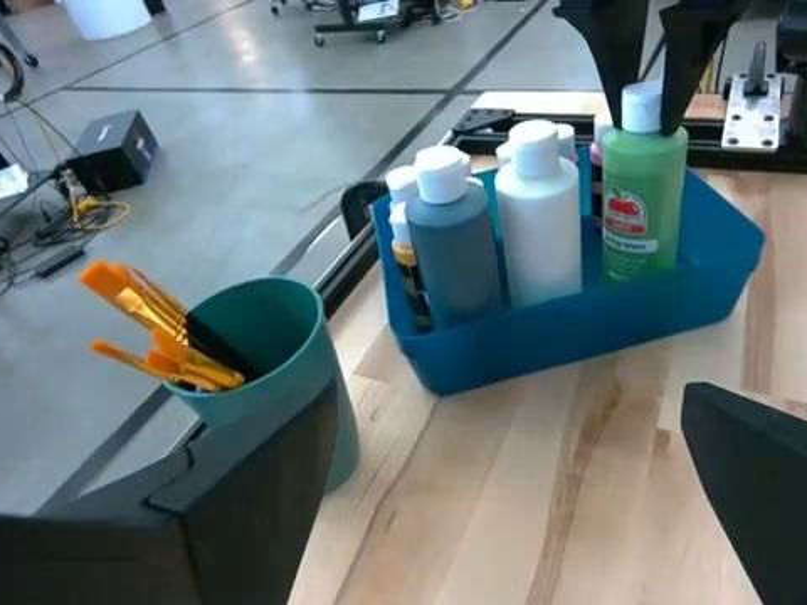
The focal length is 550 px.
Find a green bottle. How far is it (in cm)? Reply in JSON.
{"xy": [643, 200], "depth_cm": 32.7}
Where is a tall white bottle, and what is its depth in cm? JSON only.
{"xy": [540, 219], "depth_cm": 31.2}
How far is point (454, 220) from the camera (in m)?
0.30
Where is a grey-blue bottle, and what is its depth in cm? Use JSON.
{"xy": [449, 236], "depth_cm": 30.0}
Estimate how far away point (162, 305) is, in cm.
27.7
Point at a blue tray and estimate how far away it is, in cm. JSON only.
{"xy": [710, 288], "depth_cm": 36.0}
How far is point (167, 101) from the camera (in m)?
3.60
